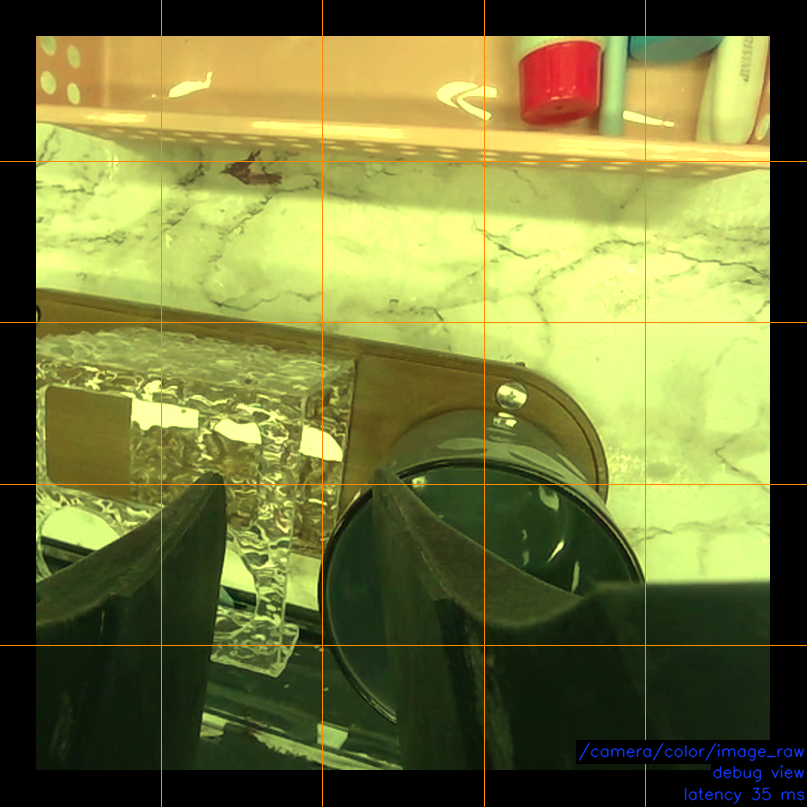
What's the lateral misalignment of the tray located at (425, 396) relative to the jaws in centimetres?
Just about 4.8 centimetres to the right.
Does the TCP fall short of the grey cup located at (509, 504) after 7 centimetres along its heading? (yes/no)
no
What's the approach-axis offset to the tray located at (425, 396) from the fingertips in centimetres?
Approx. 8.0 centimetres.
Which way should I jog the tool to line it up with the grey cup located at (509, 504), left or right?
Should be right.
